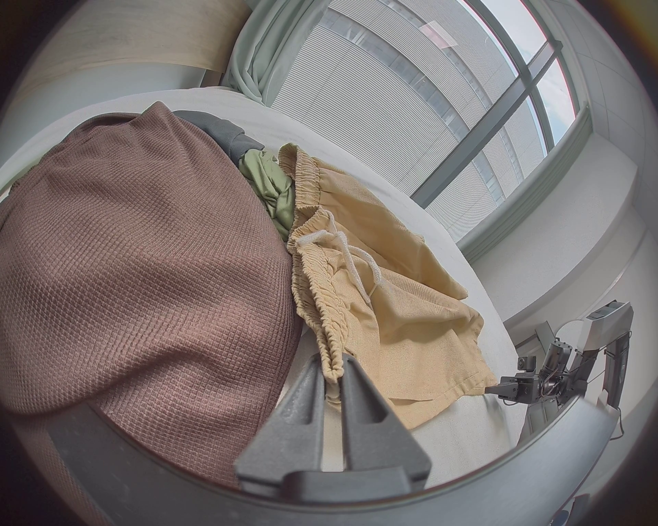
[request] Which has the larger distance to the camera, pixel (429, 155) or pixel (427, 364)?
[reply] Pixel (429, 155)
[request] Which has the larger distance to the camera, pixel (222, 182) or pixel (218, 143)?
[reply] Pixel (218, 143)
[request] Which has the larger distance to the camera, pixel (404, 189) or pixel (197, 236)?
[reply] Pixel (404, 189)
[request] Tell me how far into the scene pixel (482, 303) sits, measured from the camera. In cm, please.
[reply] About 59.0 cm
